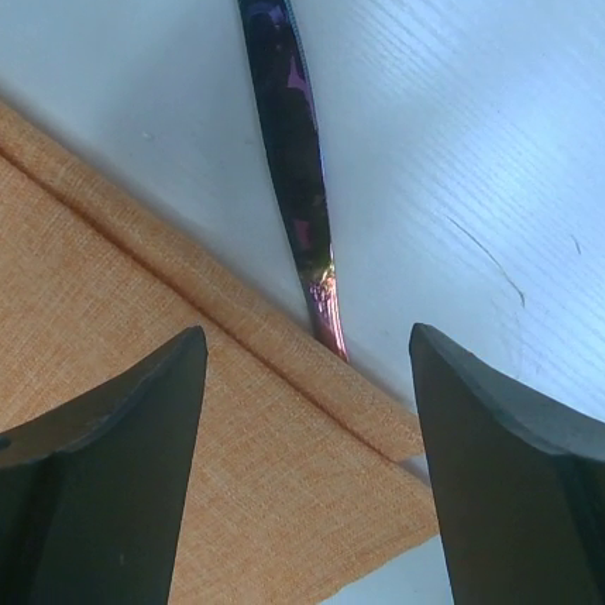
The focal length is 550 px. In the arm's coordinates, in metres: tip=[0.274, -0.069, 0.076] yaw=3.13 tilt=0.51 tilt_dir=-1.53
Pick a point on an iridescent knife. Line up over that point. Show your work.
Iridescent knife: at (277, 62)
Where the gripper would land: (318, 261)
Offset right in the picture ≈ -0.014 m
Offset up in the picture ≈ 0.074 m
Picture right, in the arm's axes = (cos(yaw), sin(yaw)) = (cos(3.13), sin(3.13)) = (-1.000, 0.012)
Picture up, in the arm's axes = (-sin(yaw), cos(yaw)) = (-0.012, -1.000)
Move = offset right * picture right + offset up * picture up = -0.014 * (-1.000, 0.012) + 0.074 * (-0.012, -1.000) = (0.013, -0.074) m
Goal = tip + move = (0.274, -0.069) + (0.013, -0.074) = (0.287, -0.143) m
Distance to move = sqrt(0.013^2 + (-0.074)^2) = 0.075 m
Lined up to begin with (within 0.02 m)? 0.075 >= 0.02, so no
